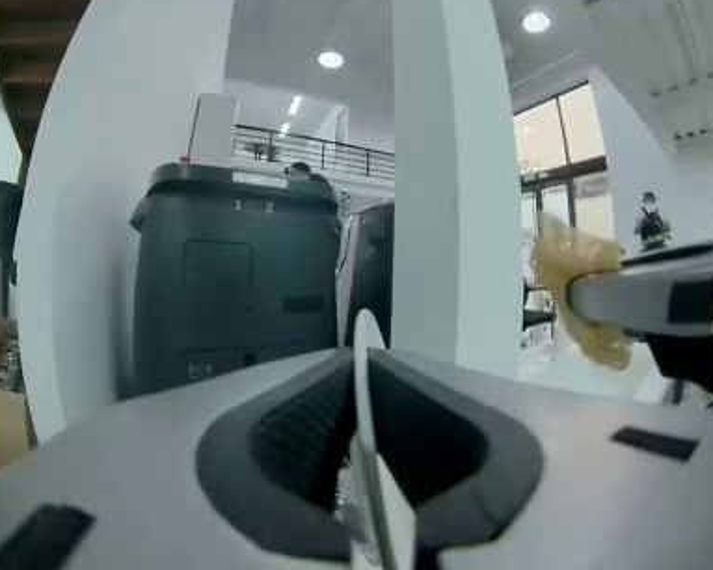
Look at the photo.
> Please report the distance between the lens and the scrubber at (581,287).
0.127 m, roughly.
> Please report the distance between the lens and the spot at (246,23).
3.245 m, roughly.
> Please report the distance between the lens and the spot at (445,220).
0.514 m, roughly.
> Please report the distance between the lens and the spot at (228,239).
0.617 m, roughly.
> Please report the distance between the lens and the spot at (207,0).
0.913 m, roughly.
> Please report the distance between the lens and the spot at (352,166).
5.672 m, roughly.
> Could you estimate how far the spot at (155,254) is from the camera?
0.562 m or so.
> What distance is the spot at (423,222) from the camera at?
Estimated at 0.578 m.
